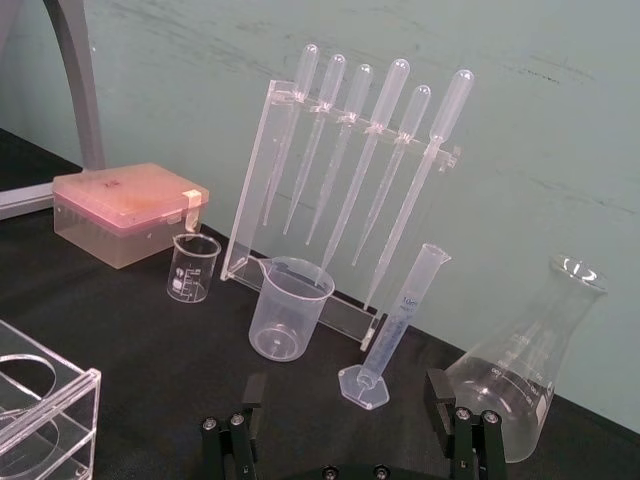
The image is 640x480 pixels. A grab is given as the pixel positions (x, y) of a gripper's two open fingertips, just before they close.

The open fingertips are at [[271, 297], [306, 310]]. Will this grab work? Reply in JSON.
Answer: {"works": false, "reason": "too_narrow"}

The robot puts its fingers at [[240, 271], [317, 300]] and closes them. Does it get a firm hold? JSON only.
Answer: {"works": false, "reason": "finger_hits_object"}

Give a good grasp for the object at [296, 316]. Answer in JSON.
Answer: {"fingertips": [[242, 285], [335, 319]]}

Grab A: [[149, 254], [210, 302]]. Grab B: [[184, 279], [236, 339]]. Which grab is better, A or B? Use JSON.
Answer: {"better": "A", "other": "finger_hits_object"}

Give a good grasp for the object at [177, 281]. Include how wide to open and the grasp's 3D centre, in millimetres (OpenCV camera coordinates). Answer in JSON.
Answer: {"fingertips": [[171, 249], [212, 300]], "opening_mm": 78, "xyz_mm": [-115, 23, 339]}

